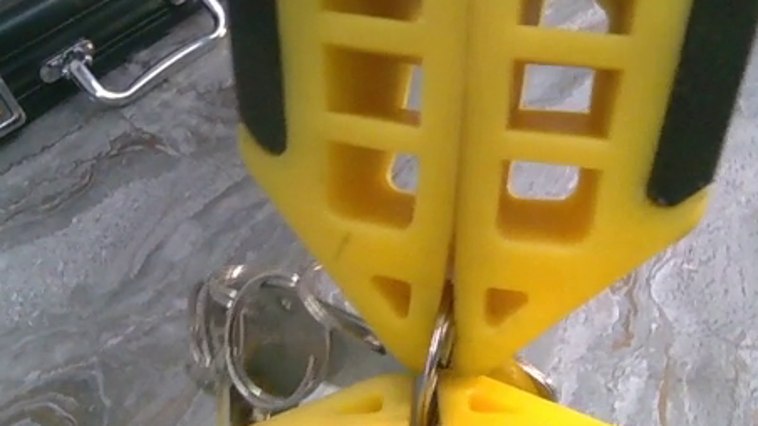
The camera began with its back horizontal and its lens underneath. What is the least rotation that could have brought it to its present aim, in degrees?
41

